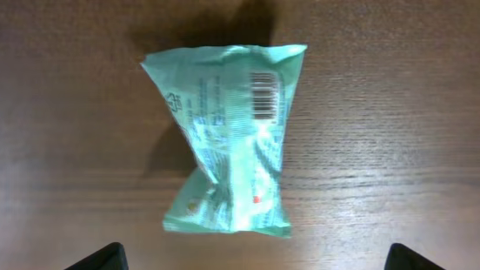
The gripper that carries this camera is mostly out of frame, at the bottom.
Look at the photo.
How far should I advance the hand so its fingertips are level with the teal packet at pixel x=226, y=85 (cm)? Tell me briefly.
Roughly 5 cm.
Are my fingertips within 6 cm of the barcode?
No.
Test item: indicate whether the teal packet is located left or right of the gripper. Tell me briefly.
Going by the photo, left.
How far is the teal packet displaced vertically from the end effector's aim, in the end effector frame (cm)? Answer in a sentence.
That's 5 cm up, gripper frame.
